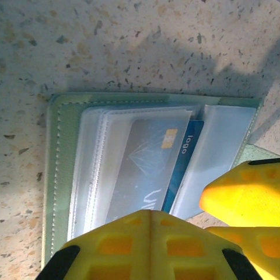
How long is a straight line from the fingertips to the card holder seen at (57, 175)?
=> 43 millimeters.
